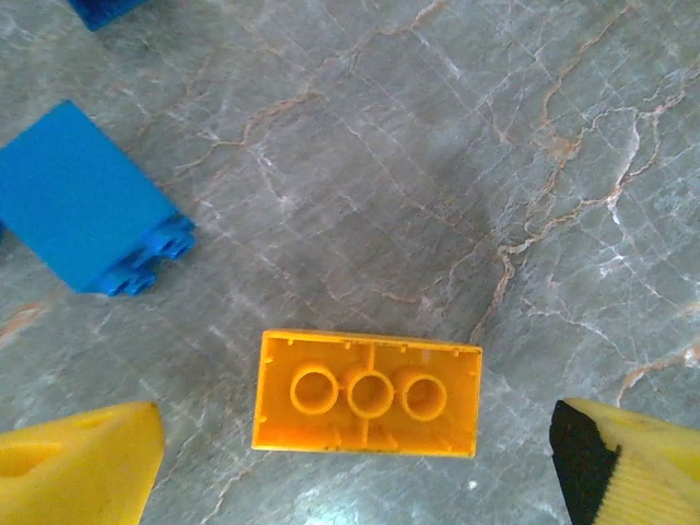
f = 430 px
After a quarter turn clockwise of the image, which of the blue plastic brick at [89, 212] or the yellow plastic lego brick at [336, 393] lies closer to the right edge?

The blue plastic brick

Which way could the blue plastic brick at [89, 212] slide in the image and risk hitting the yellow plastic lego brick at [336, 393], left or right?

Right

If you nudge a selection box from the blue plastic brick at [89, 212] to the yellow plastic lego brick at [336, 393] on this image using arrow keys, do you press right or left?

Right

